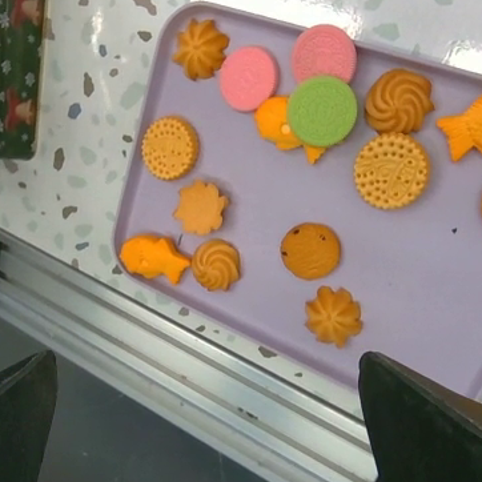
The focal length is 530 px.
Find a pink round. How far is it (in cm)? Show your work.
Location: (249, 68)
Endpoints: (248, 47), (248, 111)
Span in the image = 111 - 47 = 64 px
Physical span: about 4.3 cm
Distance = focal length * physical span / span in the image = 530 * 4.3 / 64 = 35.6 cm
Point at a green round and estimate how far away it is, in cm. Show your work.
Location: (324, 104)
Endpoints: (322, 76), (322, 147)
Span in the image = 147 - 76 = 71 px
Physical span: about 4.4 cm
Distance = focal length * physical span / span in the image = 530 * 4.4 / 71 = 32.8 cm
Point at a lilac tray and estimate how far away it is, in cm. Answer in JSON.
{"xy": [445, 290], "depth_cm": 34.6}
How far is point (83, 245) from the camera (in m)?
0.480
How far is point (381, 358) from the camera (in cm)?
13.3
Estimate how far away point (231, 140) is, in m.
0.390
